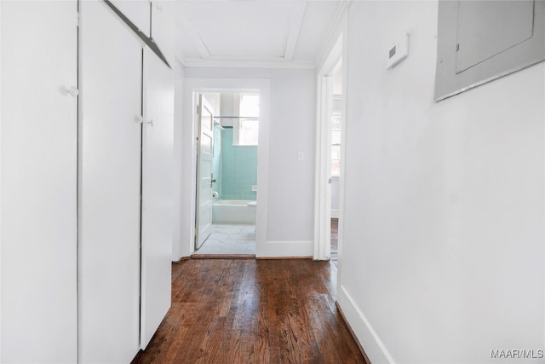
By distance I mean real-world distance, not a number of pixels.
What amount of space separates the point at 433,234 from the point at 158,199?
4.28ft

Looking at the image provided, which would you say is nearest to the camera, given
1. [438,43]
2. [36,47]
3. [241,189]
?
[36,47]

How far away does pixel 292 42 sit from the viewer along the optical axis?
8.36 ft

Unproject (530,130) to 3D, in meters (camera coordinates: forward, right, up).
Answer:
(0.58, 0.54, 0.11)

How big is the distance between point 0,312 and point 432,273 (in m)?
1.18

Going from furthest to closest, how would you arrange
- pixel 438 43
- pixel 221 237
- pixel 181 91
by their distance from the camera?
1. pixel 221 237
2. pixel 181 91
3. pixel 438 43

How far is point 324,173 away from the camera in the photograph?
2959mm

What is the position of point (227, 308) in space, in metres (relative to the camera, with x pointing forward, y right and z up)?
(1.92, -0.31, -0.88)

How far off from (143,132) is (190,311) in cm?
124

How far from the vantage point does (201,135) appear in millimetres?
3215

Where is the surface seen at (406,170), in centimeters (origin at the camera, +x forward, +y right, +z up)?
(110, 53, 5)

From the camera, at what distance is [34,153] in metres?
0.71

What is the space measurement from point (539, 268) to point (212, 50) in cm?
294

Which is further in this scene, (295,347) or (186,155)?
(186,155)

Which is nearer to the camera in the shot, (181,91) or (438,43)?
(438,43)

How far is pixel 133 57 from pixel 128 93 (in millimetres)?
164

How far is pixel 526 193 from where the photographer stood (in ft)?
1.94

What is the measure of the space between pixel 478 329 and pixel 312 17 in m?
2.23

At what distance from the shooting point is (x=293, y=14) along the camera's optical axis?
211 cm

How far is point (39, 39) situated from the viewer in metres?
0.72

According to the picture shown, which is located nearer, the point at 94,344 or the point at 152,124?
the point at 94,344

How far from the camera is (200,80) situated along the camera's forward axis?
3.03 metres

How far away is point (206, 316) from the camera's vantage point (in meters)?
1.80
